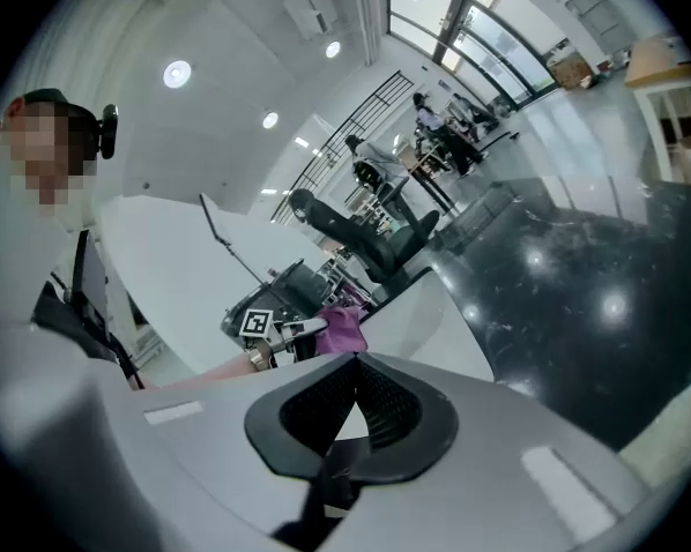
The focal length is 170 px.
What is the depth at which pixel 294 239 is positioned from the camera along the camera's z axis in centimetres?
387.8

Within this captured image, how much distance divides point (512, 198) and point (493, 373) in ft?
1.106

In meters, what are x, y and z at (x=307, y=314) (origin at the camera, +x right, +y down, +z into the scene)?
(-0.450, 0.464, 2.055)

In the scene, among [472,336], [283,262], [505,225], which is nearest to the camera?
[472,336]

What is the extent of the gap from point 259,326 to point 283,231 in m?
3.868

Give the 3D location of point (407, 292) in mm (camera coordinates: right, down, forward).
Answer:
(149, 42, 407)

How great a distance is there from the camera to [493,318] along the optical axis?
15.6 centimetres

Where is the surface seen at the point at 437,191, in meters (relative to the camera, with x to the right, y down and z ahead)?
(1.340, -1.238, 2.189)

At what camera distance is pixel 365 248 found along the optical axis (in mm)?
1063

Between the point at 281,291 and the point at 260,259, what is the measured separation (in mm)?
827

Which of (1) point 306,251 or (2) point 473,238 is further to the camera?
(1) point 306,251

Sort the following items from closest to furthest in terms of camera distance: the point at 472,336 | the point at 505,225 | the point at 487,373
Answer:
the point at 487,373 → the point at 472,336 → the point at 505,225

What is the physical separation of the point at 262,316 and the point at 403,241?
0.839m

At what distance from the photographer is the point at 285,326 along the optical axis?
0.382 m

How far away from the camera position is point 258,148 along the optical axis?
13.264 ft

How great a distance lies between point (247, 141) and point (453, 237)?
18.713ft

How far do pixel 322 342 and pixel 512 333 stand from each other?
351 millimetres

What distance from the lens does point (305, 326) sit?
39.0cm

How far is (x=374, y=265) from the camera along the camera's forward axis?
1.061 meters

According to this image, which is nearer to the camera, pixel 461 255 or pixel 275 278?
pixel 461 255

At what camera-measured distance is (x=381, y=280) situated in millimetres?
1058

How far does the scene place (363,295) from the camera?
0.507 m

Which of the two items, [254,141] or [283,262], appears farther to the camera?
[254,141]
